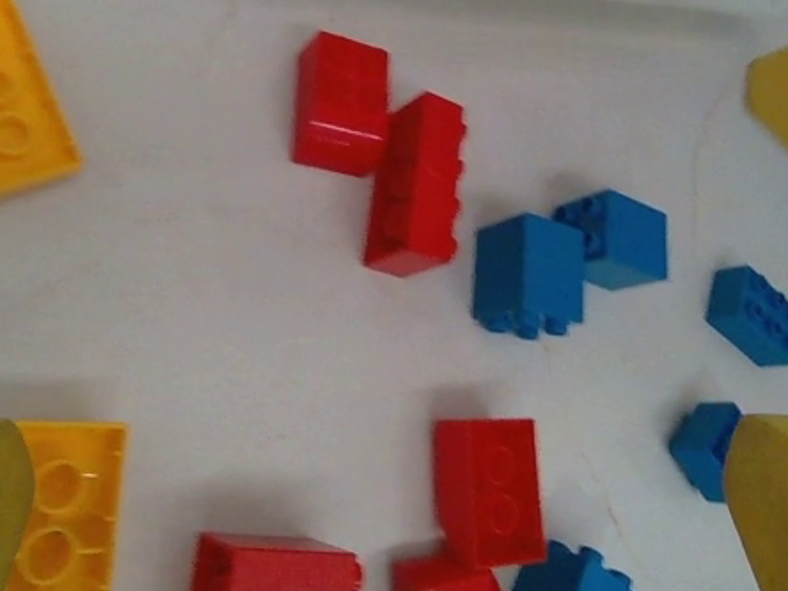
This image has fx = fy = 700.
If we cropped this photo down to only its left half, would the red lego at (251, 577) still be in it? Return JSON.
=> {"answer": "yes"}
In an unmirrored copy of the camera image, which side of the blue brick at (625, 231) would the red lego at (251, 577) appear on: right or left? Return JSON.
=> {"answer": "left"}
If the blue brick at (625, 231) were knocked straight sideways toward the farther of the photo's left and right edges, which edge would it head for, right or left? Return JSON.
=> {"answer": "left"}
To make the blue brick at (625, 231) as far from the camera as the red lego at (251, 577), which way would the blue brick at (625, 231) need to move, away from the camera or toward the camera? Return JSON.
=> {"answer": "toward the camera"}
Which of the red lego at (251, 577) or the blue brick at (625, 231) could a straight wire from the camera reach using the shorter length? Return JSON.
=> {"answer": "the red lego"}
Using top-left origin pixel coordinates, which of the red lego at (251, 577) or the blue brick at (625, 231) has the minimum vertical coordinate? Return JSON.
=> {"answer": "the blue brick"}
